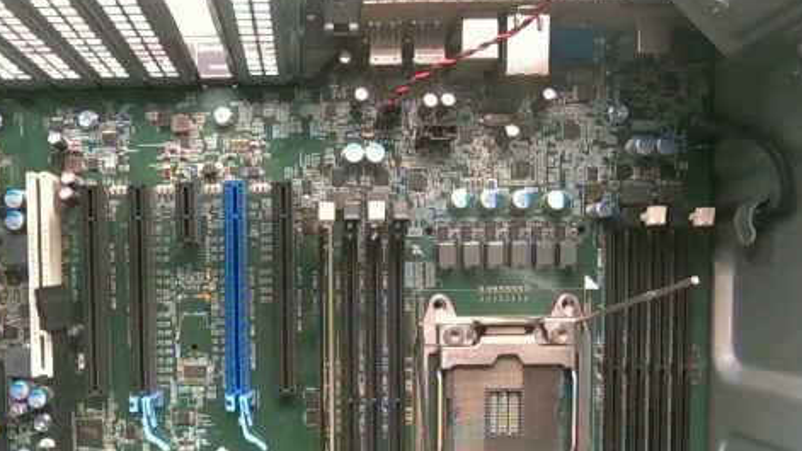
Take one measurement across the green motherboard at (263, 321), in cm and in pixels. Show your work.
True size ~ 31.1 cm
Opposite edges: (3, 318), (706, 327)
Apparent size = sqrt((706 - 3)**2 + (327 - 318)**2) = 703 px
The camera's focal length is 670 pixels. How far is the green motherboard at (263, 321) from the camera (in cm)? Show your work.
Depth = focal length * true size / apparent size = 670 * 31.1 / 703 = 29.6 cm
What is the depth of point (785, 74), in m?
0.25
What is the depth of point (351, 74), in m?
0.29
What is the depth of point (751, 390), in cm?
27.2
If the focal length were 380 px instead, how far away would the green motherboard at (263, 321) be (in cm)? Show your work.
Depth = focal length * true size / apparent size = 380 * 31.1 / 703 = 16.8 cm
